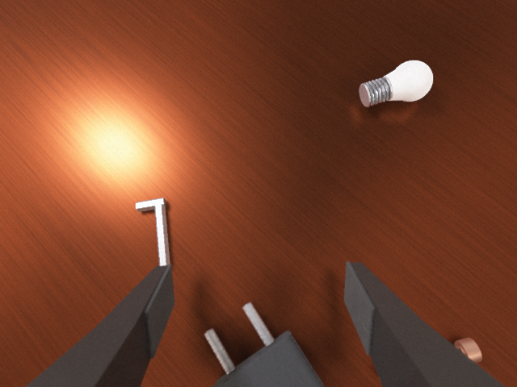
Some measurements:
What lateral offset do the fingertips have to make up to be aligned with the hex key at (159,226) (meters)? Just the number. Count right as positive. -0.047
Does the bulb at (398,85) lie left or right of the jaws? right
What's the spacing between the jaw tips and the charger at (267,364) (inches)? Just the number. 1.2
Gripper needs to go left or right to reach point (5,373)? left
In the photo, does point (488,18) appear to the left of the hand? no
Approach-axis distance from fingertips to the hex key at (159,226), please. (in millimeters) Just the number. 34
